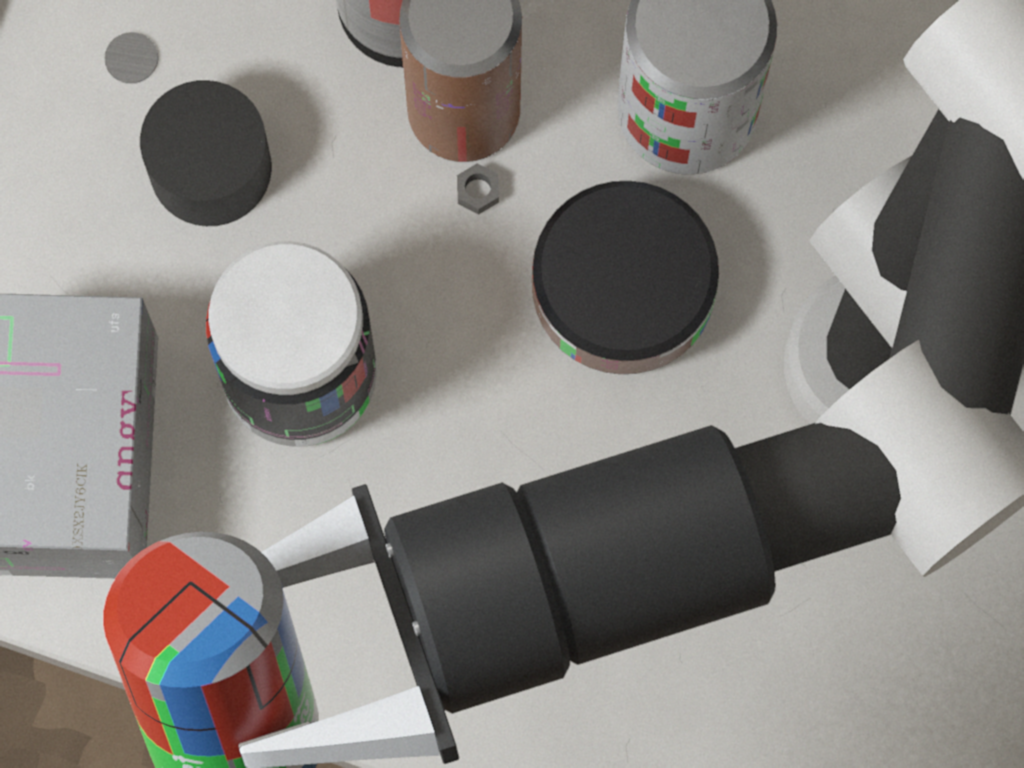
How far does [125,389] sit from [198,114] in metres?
0.142

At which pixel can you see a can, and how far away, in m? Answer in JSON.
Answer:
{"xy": [624, 277], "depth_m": 1.543}

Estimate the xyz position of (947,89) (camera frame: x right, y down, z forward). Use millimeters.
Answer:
(152, -103, 1191)

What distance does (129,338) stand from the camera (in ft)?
4.905

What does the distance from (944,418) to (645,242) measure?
0.385m

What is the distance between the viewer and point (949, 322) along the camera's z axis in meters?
1.184

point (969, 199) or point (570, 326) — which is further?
point (570, 326)

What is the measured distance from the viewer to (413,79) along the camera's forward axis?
59.12 inches

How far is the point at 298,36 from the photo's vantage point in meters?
1.606

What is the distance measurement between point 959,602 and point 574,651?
16.17 inches

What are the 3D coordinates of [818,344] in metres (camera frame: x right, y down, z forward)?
(0.138, -0.018, 1.536)

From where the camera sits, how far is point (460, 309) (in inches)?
62.02

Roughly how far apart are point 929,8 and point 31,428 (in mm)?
469

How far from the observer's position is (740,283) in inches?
62.15

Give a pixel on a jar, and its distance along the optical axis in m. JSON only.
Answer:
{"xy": [206, 650], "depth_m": 1.128}

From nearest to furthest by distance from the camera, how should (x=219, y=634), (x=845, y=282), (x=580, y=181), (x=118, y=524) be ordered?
1. (x=219, y=634)
2. (x=845, y=282)
3. (x=118, y=524)
4. (x=580, y=181)

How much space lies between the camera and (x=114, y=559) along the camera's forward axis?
58.92 inches

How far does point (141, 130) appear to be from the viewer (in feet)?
5.084

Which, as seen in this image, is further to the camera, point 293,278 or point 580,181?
point 580,181
